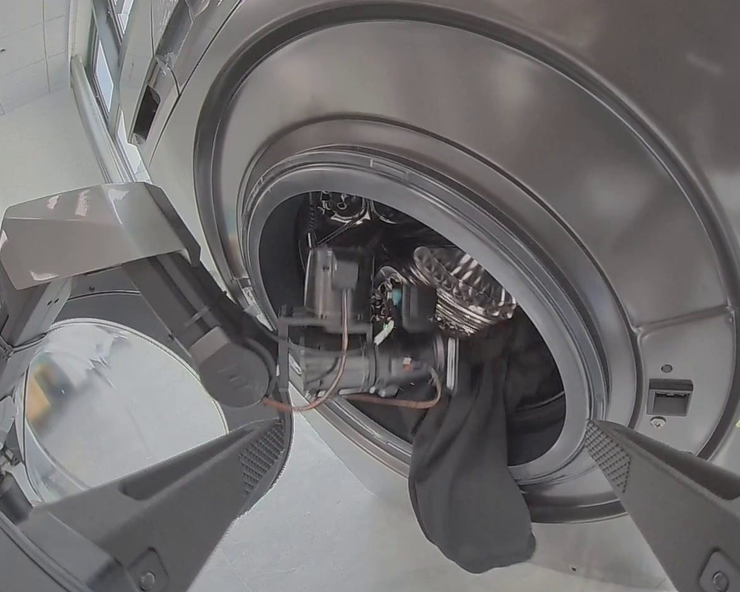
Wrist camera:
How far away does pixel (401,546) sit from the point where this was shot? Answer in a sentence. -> The estimated depth of pixel (401,546) from the camera is 52.4 centimeters.
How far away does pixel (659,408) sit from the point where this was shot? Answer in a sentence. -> The estimated depth of pixel (659,408) from the camera is 12.1 centimeters.
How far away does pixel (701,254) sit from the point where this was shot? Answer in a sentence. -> The estimated depth of pixel (701,254) from the camera is 7.4 centimeters.
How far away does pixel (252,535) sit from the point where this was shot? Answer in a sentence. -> The estimated depth of pixel (252,535) from the camera is 66.7 centimeters.
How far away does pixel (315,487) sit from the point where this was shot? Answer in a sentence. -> The estimated depth of pixel (315,487) from the camera is 72.1 centimeters.
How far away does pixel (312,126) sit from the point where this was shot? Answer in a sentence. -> The estimated depth of pixel (312,126) from the camera is 16.2 centimeters.
